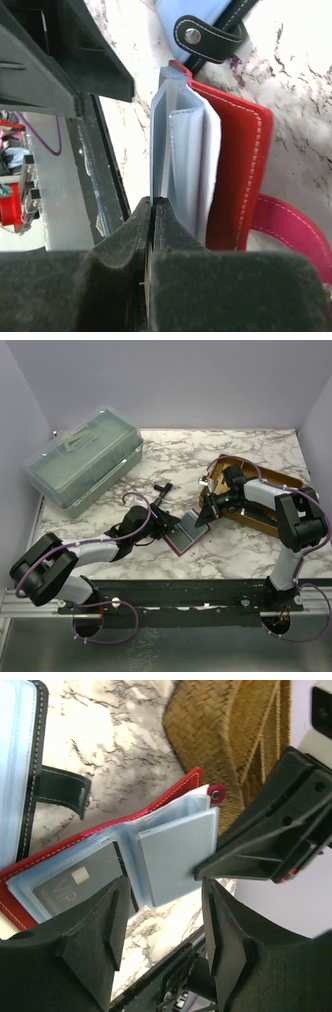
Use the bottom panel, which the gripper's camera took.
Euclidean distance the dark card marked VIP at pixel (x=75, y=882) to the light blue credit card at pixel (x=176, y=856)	6.9 centimeters.
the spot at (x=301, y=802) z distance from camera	19.5 centimeters.
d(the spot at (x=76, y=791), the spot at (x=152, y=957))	27.6 centimeters.
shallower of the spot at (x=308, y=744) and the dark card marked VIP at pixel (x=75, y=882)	The dark card marked VIP at pixel (x=75, y=882).
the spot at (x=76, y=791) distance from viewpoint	14.5 centimeters.
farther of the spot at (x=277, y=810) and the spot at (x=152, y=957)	The spot at (x=152, y=957).
